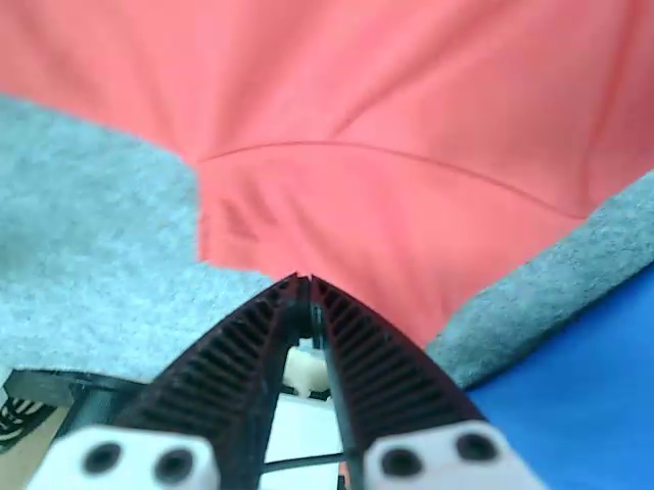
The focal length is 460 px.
### Guess how far the surface at column 439, row 384 is from the lens.
[a] 4.7 cm [b] 9.1 cm
[b]

### Is it more than 40 cm from the camera to the surface at column 52, row 152?
[a] No [b] Yes
[a]

### What's the depth to the surface at column 633, row 287?
[a] 26.1 cm [b] 37.2 cm [c] 18.4 cm
[c]

### How far is the surface at column 112, row 447 from me, looking through this camera?
[a] 7.6 cm [b] 3.6 cm
[a]

### Say the depth of the surface at column 384, row 255.
[a] 38.3 cm [b] 19.6 cm
[b]

### Report the depth value at the surface at column 546, row 30.
[a] 8.1 cm [b] 2.9 cm [c] 4.9 cm [d] 13.6 cm
[d]

